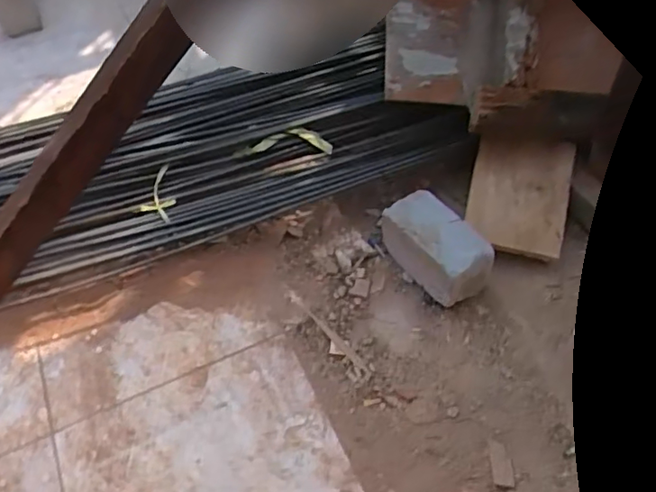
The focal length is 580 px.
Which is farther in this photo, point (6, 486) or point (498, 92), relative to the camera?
point (498, 92)

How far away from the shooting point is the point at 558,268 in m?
1.035

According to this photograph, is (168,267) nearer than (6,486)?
No

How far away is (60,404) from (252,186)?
0.523 m

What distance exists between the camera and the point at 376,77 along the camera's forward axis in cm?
129.2

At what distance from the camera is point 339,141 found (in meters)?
1.207

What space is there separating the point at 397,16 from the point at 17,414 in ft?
3.184

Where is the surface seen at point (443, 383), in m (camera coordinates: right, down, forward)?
(0.185, 0.219, 0.929)

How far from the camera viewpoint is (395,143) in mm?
1183

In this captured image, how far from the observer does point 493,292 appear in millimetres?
1034

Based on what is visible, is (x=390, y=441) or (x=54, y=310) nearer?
(x=390, y=441)

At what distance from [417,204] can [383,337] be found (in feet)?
0.806

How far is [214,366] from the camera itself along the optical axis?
3.225ft

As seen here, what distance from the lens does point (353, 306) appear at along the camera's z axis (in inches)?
40.54

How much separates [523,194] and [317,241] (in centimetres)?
39.6

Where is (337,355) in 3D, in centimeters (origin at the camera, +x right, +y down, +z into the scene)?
(1.6, 18.2, 96.9)

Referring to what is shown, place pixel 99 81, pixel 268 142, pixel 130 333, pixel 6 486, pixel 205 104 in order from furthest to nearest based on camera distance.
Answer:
pixel 205 104 → pixel 268 142 → pixel 130 333 → pixel 6 486 → pixel 99 81

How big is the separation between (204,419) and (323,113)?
673 mm

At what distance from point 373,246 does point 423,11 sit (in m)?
0.453

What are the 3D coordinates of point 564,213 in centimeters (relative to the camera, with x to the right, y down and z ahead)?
(43.7, -6.1, 107.8)

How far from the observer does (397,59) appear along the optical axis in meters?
1.085

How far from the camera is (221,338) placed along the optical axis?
1011mm

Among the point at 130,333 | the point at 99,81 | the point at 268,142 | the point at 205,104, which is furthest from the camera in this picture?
the point at 205,104
